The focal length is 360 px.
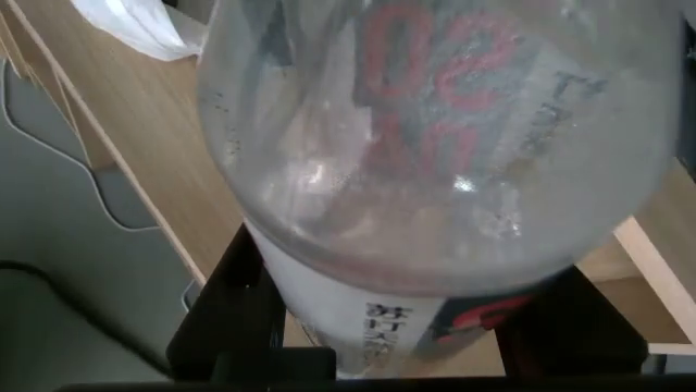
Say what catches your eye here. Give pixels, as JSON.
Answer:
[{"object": "bottle", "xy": [436, 163]}]

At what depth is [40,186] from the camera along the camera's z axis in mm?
906

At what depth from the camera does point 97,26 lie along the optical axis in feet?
1.358

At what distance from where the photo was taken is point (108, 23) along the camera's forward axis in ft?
1.338

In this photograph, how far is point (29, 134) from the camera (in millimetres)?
880

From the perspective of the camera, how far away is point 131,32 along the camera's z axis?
16.17 inches

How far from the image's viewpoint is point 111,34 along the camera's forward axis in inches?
16.49

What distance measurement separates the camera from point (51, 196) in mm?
911
